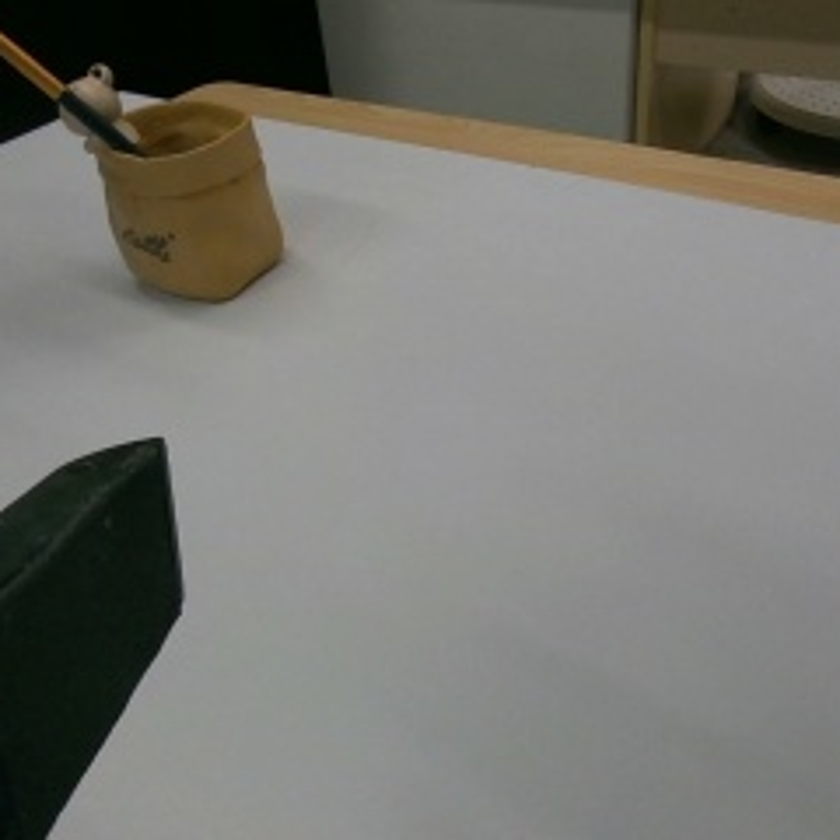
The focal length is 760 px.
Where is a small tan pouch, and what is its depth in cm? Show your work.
Position in the image: (194, 222)
Opposite edges: (162, 102), (214, 298)
Size in the image = sqrt((214 - 162)**2 + (298 - 102)**2) = 203 px
True size ~ 10.2 cm
Distance from the camera = focal length * true size / size in the image = 760 * 10.2 / 203 = 38.2 cm
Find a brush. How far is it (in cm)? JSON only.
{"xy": [85, 113], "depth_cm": 33.6}
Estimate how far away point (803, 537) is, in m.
0.239
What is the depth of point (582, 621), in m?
0.224
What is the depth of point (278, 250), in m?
0.395
